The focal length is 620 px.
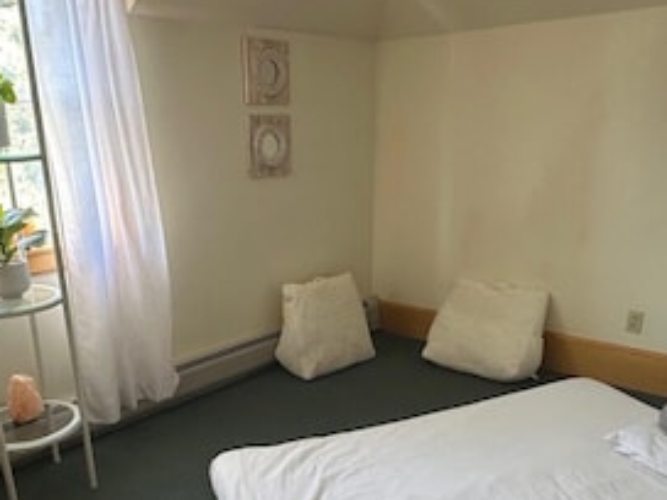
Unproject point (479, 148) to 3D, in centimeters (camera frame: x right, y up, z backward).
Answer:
(78, 52, -357)

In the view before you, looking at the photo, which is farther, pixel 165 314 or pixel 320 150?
pixel 320 150

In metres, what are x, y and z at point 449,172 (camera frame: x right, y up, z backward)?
(0.64, 0.40, -3.69)

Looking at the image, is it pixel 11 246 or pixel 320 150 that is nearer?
pixel 11 246

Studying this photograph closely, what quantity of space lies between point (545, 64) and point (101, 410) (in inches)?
106

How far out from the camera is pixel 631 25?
3.05 metres

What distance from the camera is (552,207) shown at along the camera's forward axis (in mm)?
3350

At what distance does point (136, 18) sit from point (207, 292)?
125 cm

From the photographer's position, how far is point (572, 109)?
10.7 ft

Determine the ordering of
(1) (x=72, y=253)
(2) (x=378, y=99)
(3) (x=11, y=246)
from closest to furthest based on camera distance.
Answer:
1. (3) (x=11, y=246)
2. (1) (x=72, y=253)
3. (2) (x=378, y=99)

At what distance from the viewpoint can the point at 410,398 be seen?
301cm

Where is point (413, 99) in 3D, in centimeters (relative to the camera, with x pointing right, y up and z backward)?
(44, 83, -380)

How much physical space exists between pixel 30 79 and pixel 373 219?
7.68 ft

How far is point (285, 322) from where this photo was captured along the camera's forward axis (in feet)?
11.0

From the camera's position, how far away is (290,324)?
3.31 meters

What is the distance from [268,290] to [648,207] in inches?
74.9

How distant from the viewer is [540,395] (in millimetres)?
2543

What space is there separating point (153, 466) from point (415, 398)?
1306 mm

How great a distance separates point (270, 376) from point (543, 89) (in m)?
2.01

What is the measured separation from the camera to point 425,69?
3.74m

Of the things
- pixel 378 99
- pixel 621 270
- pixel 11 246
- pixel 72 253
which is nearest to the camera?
pixel 11 246

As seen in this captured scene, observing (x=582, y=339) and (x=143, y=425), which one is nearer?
(x=143, y=425)

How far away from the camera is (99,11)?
2.47 m
